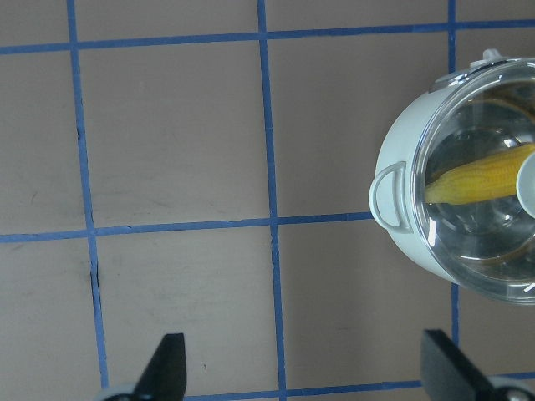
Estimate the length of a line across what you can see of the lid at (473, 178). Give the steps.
True span ≈ 21.2 cm
Opposite edges: (473, 73), (473, 289)
Span in the image = 289 - 73 = 216 px
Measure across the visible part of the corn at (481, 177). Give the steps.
True span ≈ 4.5 cm
Opposite edges: (475, 160), (489, 199)
Span in the image = √((489 - 475)² + (199 - 160)²) = 41 px
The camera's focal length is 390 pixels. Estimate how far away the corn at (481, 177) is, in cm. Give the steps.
Depth = focal length × true span / span in the image = 390 × 4.5 / 41 = 42.8 cm
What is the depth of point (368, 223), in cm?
50.9
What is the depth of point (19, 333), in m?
0.513
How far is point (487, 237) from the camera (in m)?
0.462
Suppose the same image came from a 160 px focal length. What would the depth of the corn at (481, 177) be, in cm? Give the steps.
Depth = focal length × true span / span in the image = 160 × 4.5 / 41 = 17.6 cm
